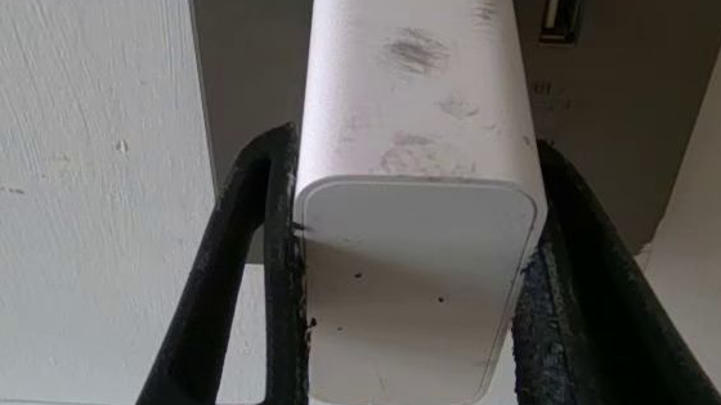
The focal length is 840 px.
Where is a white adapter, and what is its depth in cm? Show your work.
Pixel: (421, 183)
Opposite edges: (297, 174), (540, 180)
Size in pixels = sqrt((540 - 297)^2 + (180 - 174)^2) = 243 px
Actual size: about 2.9 cm
Distance = focal length * actual size / size in pixels = 840 * 2.9 / 243 = 10.0 cm
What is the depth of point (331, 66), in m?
0.111
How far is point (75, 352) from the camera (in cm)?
22.2
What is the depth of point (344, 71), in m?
0.109
